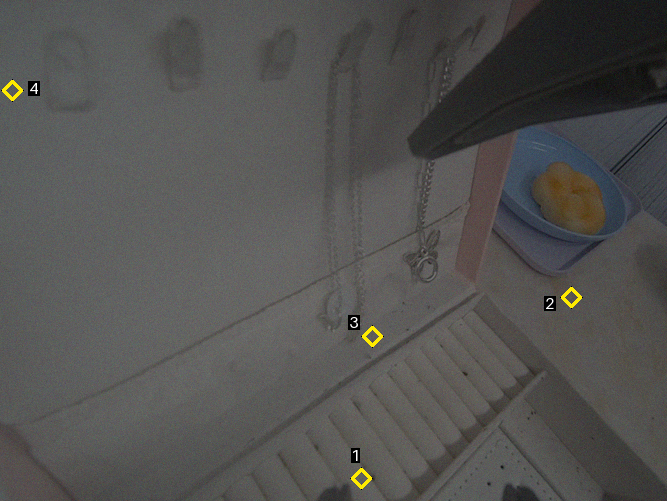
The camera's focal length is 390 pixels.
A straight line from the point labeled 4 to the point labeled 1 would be 0.179 m long.
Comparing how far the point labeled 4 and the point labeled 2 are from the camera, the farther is the point labeled 2.
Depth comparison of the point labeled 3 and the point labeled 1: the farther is the point labeled 3.
